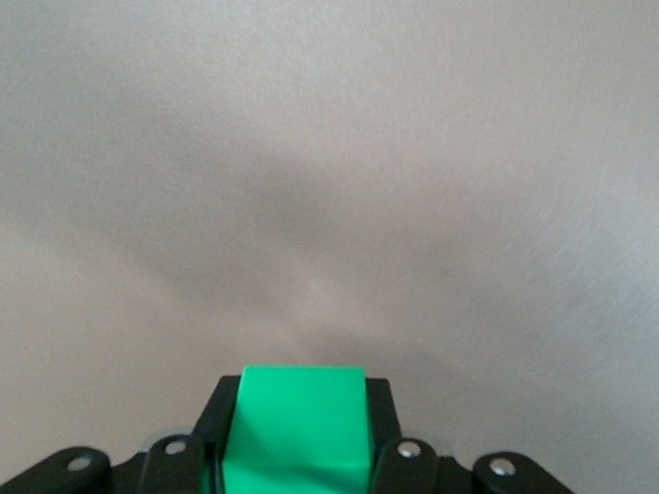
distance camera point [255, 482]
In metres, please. Estimated at 0.120m.
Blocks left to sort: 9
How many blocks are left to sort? There are 9 blocks left to sort.
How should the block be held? Grip it gently by two opposite sides and keep it level while moving it.
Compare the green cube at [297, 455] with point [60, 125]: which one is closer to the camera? The green cube at [297, 455] is closest.
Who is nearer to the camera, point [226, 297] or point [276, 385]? point [276, 385]
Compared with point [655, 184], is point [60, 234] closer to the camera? No
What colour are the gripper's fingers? Black
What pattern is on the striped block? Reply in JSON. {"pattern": null, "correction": "The block is plain green, with no stripes."}
